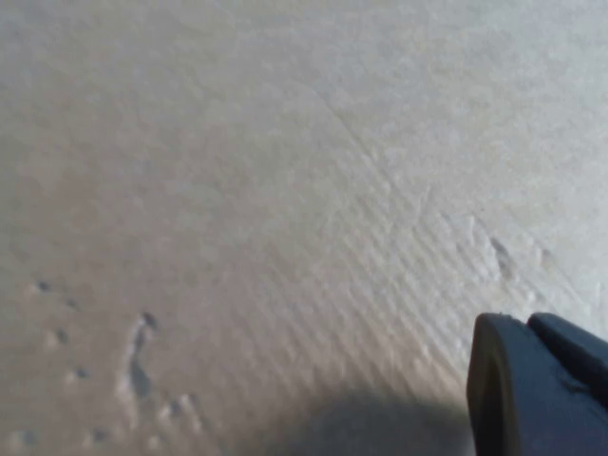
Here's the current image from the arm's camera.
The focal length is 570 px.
Q: Which has more distance from the camera: the spot at [604, 244] or the spot at [492, 331]? Reply in plain English.
A: Out of the spot at [492, 331] and the spot at [604, 244], the one further from the camera is the spot at [604, 244].
Q: From the camera, how far is the spot at [522, 419]? No need to be exact. Reply in plain English.
A: As far as I can tell, the spot at [522, 419] is 3 inches from the camera.
Q: What's the z-distance of the spot at [490, 354] from the camera? No need to be exact. Reply in plain English.
A: The depth of the spot at [490, 354] is 4 inches.
Q: Give me the range from the camera to the spot at [589, 356]. No need to be exact. Reply in plain English.
A: The spot at [589, 356] appears at a camera distance of 4 inches.
Q: which is nearer, the spot at [604, 29] or the spot at [491, 366]
Reply in plain English.
A: Comparing how far the spot at [604, 29] and the spot at [491, 366] are from the camera, the nearer is the spot at [491, 366].
